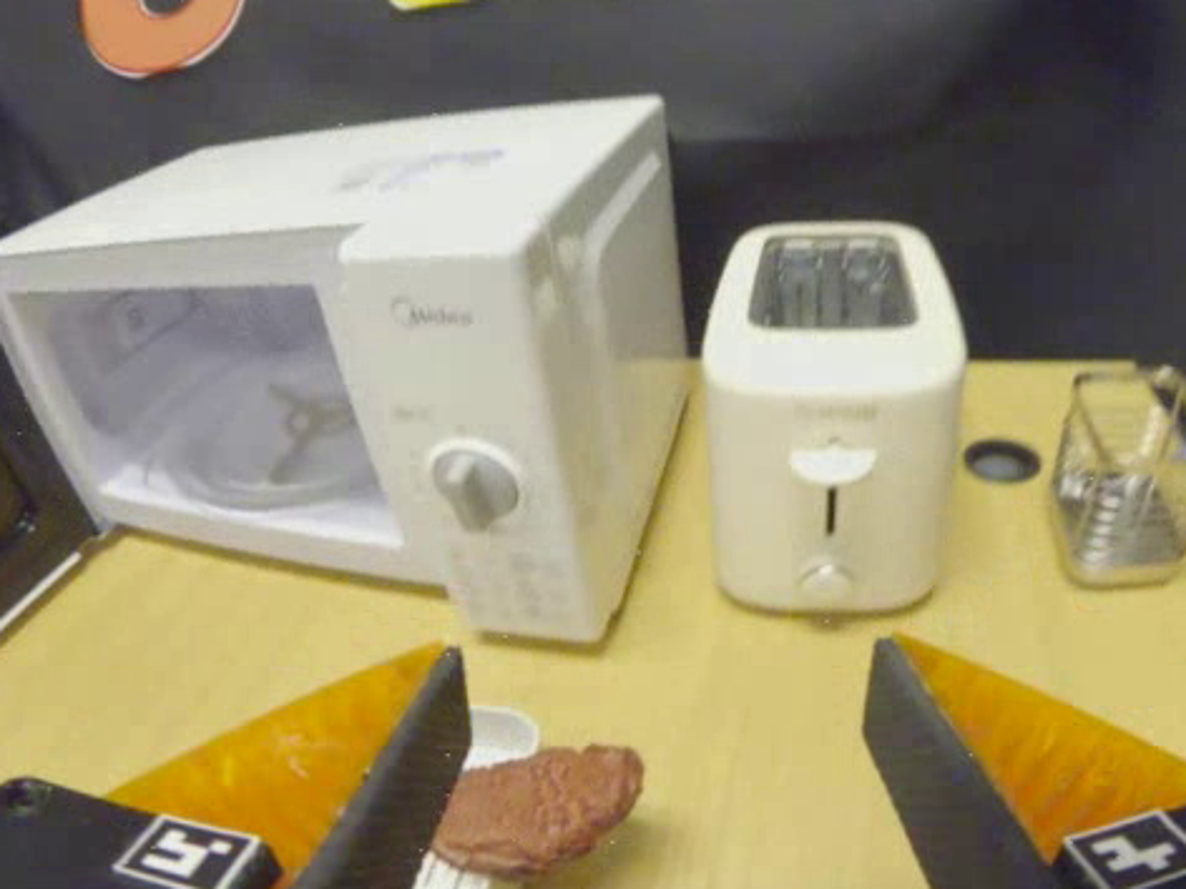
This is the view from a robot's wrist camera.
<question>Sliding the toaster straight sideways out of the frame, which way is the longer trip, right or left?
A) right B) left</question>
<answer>B</answer>
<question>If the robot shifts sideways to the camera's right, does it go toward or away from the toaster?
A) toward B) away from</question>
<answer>A</answer>
